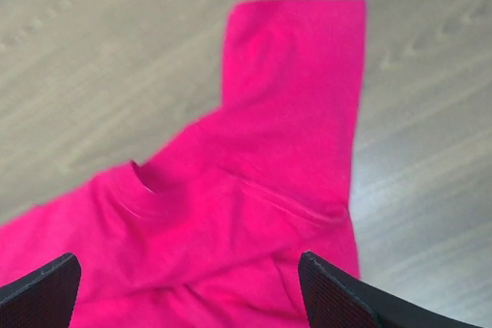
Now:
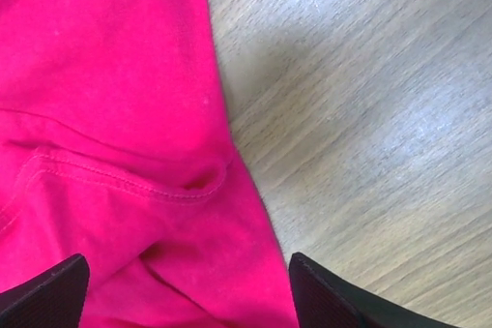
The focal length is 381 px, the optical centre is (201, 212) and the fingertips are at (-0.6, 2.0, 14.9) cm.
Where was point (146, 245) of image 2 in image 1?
[280, 247]
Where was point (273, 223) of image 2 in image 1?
[359, 259]
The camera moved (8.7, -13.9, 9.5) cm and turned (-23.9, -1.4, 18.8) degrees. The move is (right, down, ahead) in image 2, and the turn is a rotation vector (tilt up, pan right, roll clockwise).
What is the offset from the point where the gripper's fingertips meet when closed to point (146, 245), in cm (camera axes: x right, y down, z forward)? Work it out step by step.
Match in image 1: (280, 247)
Lens distortion: small
With the camera's turn undone = (280, 247) rotated by (23.9, 1.4, -18.8) degrees = (275, 54)
Parallax in y = 54 - 245 = -191 px
Pixels from centre = 54 - 212 = -158 px
Depth = (focal length * move down - pixels from centre * move ahead) / parallax = (381 * (-13.9) - (-158) * 9.5) / (-191) = (-5295.9 - (-1501)) / (-191) = -3794.9 / (-191) = 19.9 cm
Right of the camera = (x - centre x) * depth / focal length = (146 - 201) * 19.9 / 381 = -2.9 cm
Down from the camera = (y - centre y) * depth / focal length = (245 - 212) * 19.9 / 381 = 1.7 cm
From the fingertips = (right, down, depth) - fingertips = (-2.9, 1.7, 19.9) - (-0.6, 2.0, 14.9) = (-2.3, -0.3, 5.0) cm
Would the fingertips close on that exact spot? no
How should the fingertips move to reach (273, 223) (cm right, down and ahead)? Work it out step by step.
Match in image 1: (359, 259)
Lens distortion: small
With the camera's turn undone = (359, 259) rotated by (23.9, 1.4, -18.8) degrees = (361, 38)
Parallax in y = 38 - 223 = -185 px
Pixels from centre = 38 - 212 = -174 px
Depth = (focal length * move down - pixels from centre * move ahead) / parallax = (381 * (-13.9) - (-174) * 9.5) / (-185) = (-5295.9 - (-1653)) / (-185) = -3642.9 / (-185) = 19.7 cm
Right of the camera = (x - centre x) * depth / focal length = (273 - 201) * 19.7 / 381 = 3.7 cm
Down from the camera = (y - centre y) * depth / focal length = (223 - 212) * 19.7 / 381 = 0.6 cm
From the fingertips = (right, down, depth) - fingertips = (3.7, 0.6, 19.7) - (-0.6, 2.0, 14.9) = (4.3, -1.4, 4.8) cm
Would the fingertips close on that exact spot? no
